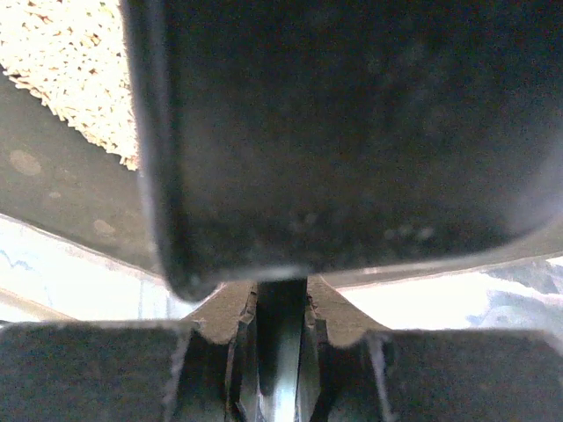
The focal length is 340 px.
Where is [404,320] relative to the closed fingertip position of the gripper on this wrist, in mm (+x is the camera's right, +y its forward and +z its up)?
(100, 131, -73)

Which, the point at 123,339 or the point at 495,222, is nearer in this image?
the point at 123,339

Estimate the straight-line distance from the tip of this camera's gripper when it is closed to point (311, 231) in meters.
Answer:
0.08

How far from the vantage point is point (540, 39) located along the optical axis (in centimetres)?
5.4

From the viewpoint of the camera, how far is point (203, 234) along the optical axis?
67mm

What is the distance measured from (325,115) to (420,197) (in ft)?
0.09

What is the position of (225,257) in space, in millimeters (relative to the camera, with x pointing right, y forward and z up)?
(-12, 70, -9)

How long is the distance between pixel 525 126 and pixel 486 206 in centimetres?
1.7

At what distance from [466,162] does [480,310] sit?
0.766ft

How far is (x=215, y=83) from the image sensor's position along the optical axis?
0.05 m

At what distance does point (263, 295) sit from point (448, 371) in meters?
0.07

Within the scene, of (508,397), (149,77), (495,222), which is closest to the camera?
(508,397)

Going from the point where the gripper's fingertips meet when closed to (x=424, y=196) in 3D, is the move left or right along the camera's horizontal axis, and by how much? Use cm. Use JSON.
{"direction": "right", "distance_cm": 3.0}

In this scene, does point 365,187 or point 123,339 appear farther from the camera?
point 365,187

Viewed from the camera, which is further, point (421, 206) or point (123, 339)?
point (421, 206)

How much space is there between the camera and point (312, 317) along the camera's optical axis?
84 millimetres

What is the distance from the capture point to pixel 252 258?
7.1 centimetres

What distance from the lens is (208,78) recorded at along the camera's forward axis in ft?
0.17

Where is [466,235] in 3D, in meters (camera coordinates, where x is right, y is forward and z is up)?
(0.039, 0.074, -0.005)

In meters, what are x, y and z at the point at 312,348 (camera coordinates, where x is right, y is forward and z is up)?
(0.006, 0.068, -0.027)

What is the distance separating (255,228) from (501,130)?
4.9 cm

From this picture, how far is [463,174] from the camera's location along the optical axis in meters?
0.07

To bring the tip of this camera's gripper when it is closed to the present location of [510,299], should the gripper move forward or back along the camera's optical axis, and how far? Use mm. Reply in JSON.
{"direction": "forward", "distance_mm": 89}

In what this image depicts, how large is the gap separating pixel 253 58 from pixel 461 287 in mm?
248

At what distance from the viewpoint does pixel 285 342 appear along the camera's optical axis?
98 mm

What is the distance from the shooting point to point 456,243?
0.246 feet

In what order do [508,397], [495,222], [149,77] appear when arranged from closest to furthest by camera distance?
[508,397], [149,77], [495,222]
